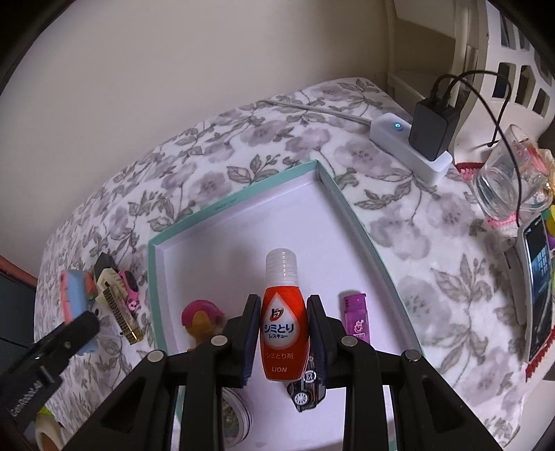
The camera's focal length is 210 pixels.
Judging by eye, the orange bottle is 103mm from the camera.
Side to side, the width of the orange bottle is about 24mm.
